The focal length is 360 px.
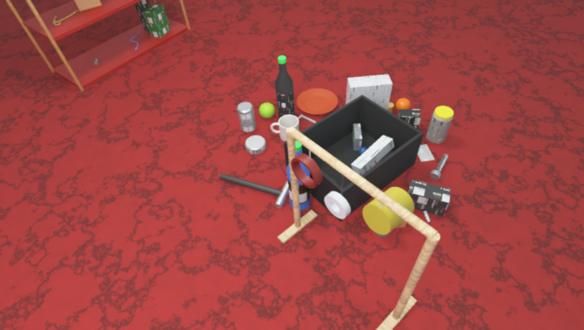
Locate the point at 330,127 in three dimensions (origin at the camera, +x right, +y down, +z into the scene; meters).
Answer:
(0.152, -0.147, 1.412)

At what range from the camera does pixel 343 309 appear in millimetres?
1060

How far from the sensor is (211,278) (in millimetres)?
1145

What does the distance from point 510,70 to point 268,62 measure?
1.21 metres

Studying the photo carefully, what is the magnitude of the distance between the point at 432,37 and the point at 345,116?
96.3cm

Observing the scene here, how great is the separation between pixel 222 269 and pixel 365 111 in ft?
2.69

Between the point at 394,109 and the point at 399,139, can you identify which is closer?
the point at 399,139

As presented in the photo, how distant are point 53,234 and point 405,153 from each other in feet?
4.23

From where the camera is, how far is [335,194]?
889 mm

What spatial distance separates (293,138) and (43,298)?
3.103ft

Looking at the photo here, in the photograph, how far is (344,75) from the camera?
1816mm

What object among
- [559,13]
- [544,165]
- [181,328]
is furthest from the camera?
[559,13]

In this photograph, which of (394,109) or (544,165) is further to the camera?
(394,109)

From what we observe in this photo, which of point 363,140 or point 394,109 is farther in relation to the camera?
point 394,109

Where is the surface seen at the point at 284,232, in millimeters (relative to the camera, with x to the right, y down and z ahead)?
(-27, 229, 1228)

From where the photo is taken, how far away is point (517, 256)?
113.8 cm

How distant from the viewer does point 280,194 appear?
131.9 cm

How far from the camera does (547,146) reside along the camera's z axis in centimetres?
143.5

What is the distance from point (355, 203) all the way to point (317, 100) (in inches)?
24.83

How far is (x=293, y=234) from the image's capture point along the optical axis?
1.23 m

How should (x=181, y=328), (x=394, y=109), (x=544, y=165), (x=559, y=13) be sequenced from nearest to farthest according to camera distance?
1. (x=181, y=328)
2. (x=544, y=165)
3. (x=394, y=109)
4. (x=559, y=13)

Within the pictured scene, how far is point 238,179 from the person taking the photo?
4.505ft

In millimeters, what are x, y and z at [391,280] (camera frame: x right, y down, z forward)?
(306, 355, 1110)
